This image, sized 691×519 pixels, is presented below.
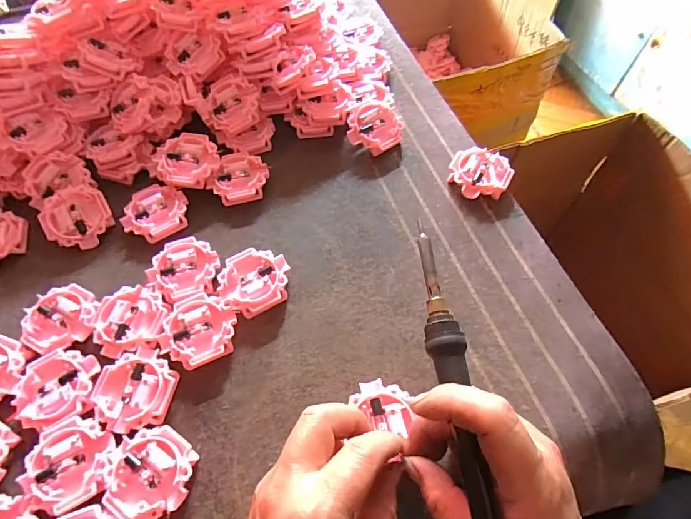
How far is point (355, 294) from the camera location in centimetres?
33.2

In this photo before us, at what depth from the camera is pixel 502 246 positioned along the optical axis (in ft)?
1.144

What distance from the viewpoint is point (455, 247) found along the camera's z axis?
351 millimetres

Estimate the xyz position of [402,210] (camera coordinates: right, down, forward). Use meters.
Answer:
(0.050, -0.043, 0.372)

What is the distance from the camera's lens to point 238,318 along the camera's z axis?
0.318 metres

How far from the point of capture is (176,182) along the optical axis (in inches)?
14.56

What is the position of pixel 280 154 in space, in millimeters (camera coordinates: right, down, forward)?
(-63, -102, 408)

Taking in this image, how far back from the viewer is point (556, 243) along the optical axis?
0.911 m

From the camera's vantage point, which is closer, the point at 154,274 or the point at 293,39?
the point at 154,274

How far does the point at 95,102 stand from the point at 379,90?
0.892ft

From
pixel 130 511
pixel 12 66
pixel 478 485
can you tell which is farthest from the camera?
pixel 12 66

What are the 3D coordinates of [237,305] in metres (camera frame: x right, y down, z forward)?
(-0.082, 0.035, 0.316)

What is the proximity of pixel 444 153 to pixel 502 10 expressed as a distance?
2.278 feet

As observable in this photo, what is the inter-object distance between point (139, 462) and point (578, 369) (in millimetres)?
299

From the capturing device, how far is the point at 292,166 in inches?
15.81

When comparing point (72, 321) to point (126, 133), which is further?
point (126, 133)

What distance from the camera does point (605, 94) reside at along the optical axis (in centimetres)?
130.1

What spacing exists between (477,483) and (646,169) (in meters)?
0.691

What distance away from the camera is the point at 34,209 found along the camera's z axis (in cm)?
36.5

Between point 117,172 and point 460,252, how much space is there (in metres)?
0.318

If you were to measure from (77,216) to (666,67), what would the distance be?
137.2 cm

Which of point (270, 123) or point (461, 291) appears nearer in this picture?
point (461, 291)

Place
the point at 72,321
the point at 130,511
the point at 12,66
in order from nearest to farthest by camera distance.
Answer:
the point at 130,511 → the point at 72,321 → the point at 12,66
